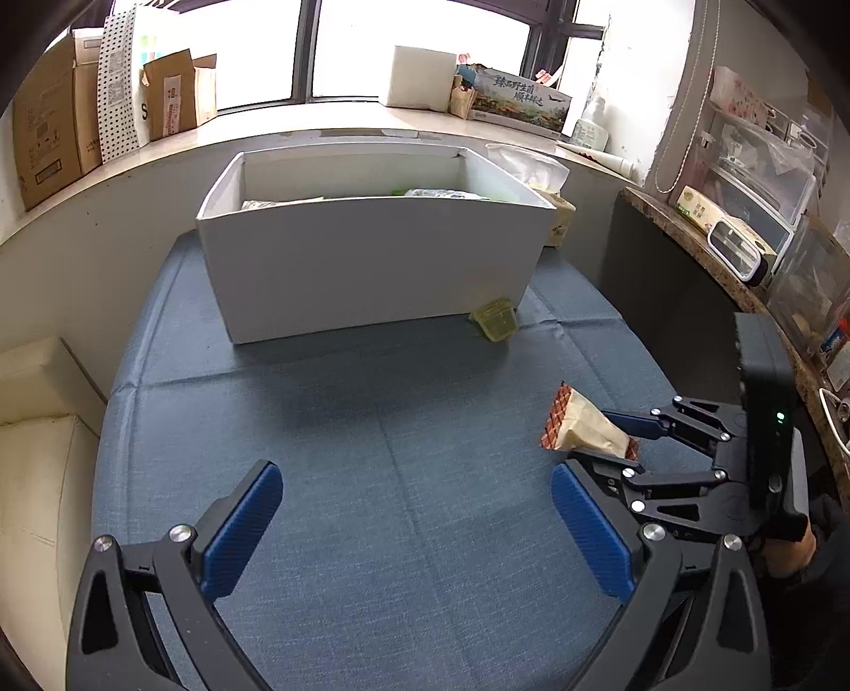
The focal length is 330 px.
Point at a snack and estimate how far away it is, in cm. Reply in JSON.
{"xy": [582, 428], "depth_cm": 20.3}
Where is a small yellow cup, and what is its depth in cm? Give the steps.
Location: (497, 318)
Endpoints: (486, 303), (506, 339)
Apparent size = √((506 - 486)² + (339 - 303)²) = 41 px
True size ≈ 3.8 cm
Distance = focal length × true size / apparent size = 330 × 3.8 / 41 = 30.6 cm
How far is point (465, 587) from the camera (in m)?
0.162
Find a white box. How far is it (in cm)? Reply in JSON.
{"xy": [372, 277], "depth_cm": 24.7}
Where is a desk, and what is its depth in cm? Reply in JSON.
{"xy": [372, 426], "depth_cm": 22.5}
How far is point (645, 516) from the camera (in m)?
0.129
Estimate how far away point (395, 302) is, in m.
0.274
